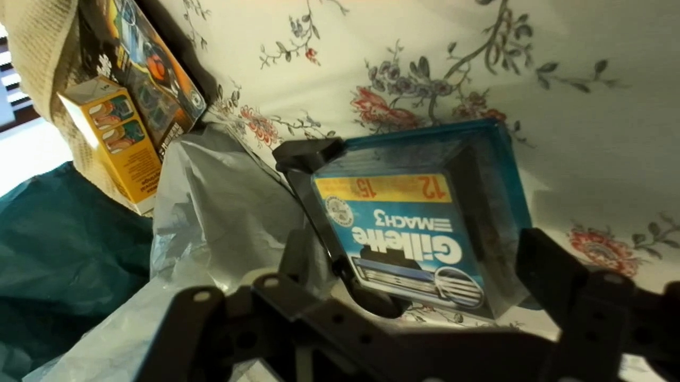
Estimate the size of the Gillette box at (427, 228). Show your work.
Actual size ≈ 9.9 cm
Edge pixels: (339, 241), (528, 214)
Size in the image = √((528 − 339)² + (241 − 214)²) = 191 px
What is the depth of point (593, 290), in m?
0.106
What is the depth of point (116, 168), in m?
0.378
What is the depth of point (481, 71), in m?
0.149
